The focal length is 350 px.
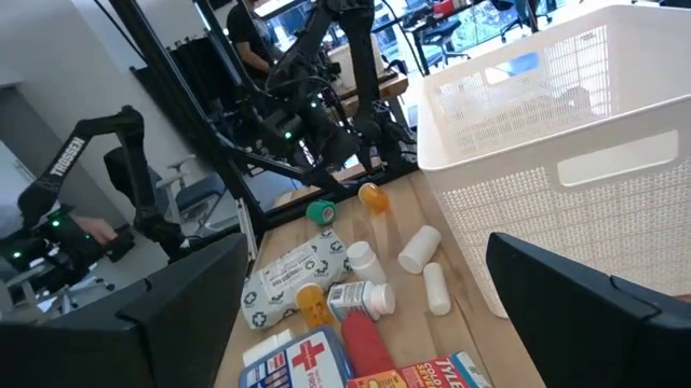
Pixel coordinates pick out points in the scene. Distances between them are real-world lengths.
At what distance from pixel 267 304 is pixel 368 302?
178mm

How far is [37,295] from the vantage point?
2.820 meters

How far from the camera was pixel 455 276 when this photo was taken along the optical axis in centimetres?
48.3

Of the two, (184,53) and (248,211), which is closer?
(248,211)

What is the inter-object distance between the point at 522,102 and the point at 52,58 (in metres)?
4.168

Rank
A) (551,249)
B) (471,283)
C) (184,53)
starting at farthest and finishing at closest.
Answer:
(184,53), (471,283), (551,249)

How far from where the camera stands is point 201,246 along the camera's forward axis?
922 millimetres

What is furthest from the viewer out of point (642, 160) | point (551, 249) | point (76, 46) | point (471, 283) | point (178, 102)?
point (76, 46)

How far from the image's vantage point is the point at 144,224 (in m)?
0.829

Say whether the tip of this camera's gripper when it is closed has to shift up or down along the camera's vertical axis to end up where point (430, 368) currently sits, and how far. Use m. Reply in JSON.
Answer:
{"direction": "down", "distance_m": 0.157}

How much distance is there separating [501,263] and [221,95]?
2412mm

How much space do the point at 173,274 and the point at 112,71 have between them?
13.401ft

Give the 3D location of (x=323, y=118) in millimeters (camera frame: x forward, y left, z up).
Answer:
(632, 38, 135)

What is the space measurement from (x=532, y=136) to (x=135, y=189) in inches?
33.69

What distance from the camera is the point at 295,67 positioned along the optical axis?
0.609 metres

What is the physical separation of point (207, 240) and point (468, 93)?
2.364 ft

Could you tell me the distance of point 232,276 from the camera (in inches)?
3.69

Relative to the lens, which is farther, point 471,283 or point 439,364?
point 471,283

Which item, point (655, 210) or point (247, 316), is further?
point (247, 316)

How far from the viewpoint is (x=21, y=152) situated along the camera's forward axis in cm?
322.3

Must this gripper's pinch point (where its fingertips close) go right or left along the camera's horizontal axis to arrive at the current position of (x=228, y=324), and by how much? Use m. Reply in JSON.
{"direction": "left", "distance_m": 0.041}

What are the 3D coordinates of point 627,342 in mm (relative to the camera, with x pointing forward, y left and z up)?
(62, -51, -27)

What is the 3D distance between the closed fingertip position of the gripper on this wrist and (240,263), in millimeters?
41

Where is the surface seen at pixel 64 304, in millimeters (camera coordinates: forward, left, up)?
(2996, 2411, -960)

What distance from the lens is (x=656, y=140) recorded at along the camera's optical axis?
0.863 feet

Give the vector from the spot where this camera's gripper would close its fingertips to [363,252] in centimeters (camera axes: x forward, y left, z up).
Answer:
(39.4, -1.6, -6.7)

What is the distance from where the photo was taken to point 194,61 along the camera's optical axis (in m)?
2.634
